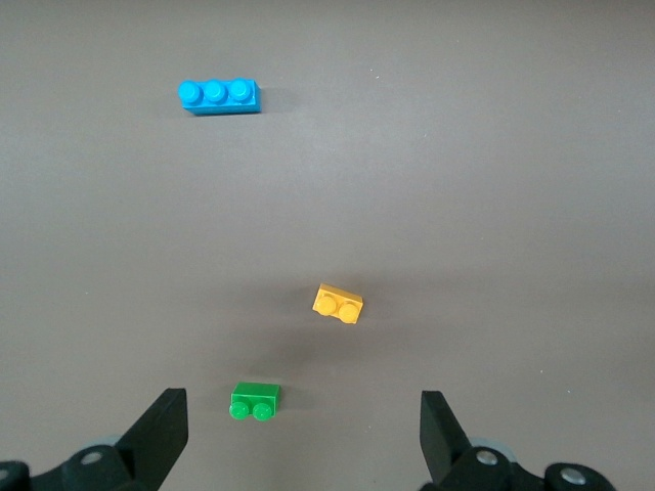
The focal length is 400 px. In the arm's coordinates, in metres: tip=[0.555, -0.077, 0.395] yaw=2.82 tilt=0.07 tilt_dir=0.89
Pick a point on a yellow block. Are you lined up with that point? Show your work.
Yellow block: pixel (335, 302)
Where the gripper would land: (330, 250)
Offset right in the picture ≈ 0.006 m
Offset up in the picture ≈ -0.061 m
Picture right, in the arm's axes = (cos(yaw), sin(yaw)) = (cos(2.82), sin(2.82)) = (-0.949, 0.316)
Picture up, in the arm's axes = (-sin(yaw), cos(yaw)) = (-0.316, -0.949)
Move = offset right * picture right + offset up * picture up = 0.006 * (-0.949, 0.316) + (-0.061) * (-0.316, -0.949) = (0.014, 0.060) m
Goal = tip + move = (0.555, -0.077) + (0.014, 0.060) = (0.569, -0.017) m
Length of the move = sqrt(0.014^2 + 0.060^2) = 0.062 m
Lined up (within 0.02 m)? 0.062 >= 0.02, so no
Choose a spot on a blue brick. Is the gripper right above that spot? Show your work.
Blue brick: pixel (215, 96)
Where the gripper would land: (330, 250)
Offset right in the picture ≈ -0.136 m
Offset up in the picture ≈ 0.200 m
Picture right, in the arm's axes = (cos(yaw), sin(yaw)) = (cos(2.82), sin(2.82)) = (-0.949, 0.316)
Picture up, in the arm's axes = (-sin(yaw), cos(yaw)) = (-0.316, -0.949)
Move = offset right * picture right + offset up * picture up = -0.136 * (-0.949, 0.316) + 0.200 * (-0.316, -0.949) = (0.066, -0.233) m
Goal = tip + move = (0.555, -0.077) + (0.066, -0.233) = (0.621, -0.310) m
Length of the move = sqrt(0.066^2 + (-0.233)^2) = 0.242 m
Lined up (within 0.02 m)? 0.242 >= 0.02, so no
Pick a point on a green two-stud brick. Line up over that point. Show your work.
Green two-stud brick: pixel (258, 399)
Where the gripper would land: (330, 250)
Offset right in the picture ≈ -0.102 m
Offset up in the picture ≈ -0.200 m
Picture right, in the arm's axes = (cos(yaw), sin(yaw)) = (cos(2.82), sin(2.82)) = (-0.949, 0.316)
Picture up, in the arm's axes = (-sin(yaw), cos(yaw)) = (-0.316, -0.949)
Move = offset right * picture right + offset up * picture up = -0.102 * (-0.949, 0.316) + (-0.200) * (-0.316, -0.949) = (0.160, 0.158) m
Goal = tip + move = (0.555, -0.077) + (0.160, 0.158) = (0.715, 0.081) m
Length of the move = sqrt(0.160^2 + 0.158^2) = 0.225 m
Already lined up (within 0.02 m)? 0.225 >= 0.02, so no
